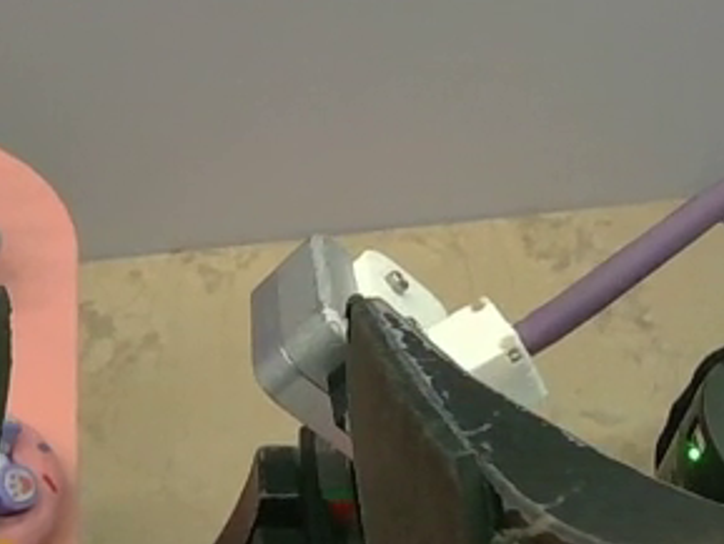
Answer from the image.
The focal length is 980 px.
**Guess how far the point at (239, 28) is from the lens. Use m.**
0.796

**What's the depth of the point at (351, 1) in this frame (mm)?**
817

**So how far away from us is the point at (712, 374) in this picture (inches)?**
8.6

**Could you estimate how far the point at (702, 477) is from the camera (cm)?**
20.9

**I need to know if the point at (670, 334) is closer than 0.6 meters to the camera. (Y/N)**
N

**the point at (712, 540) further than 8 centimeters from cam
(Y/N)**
N

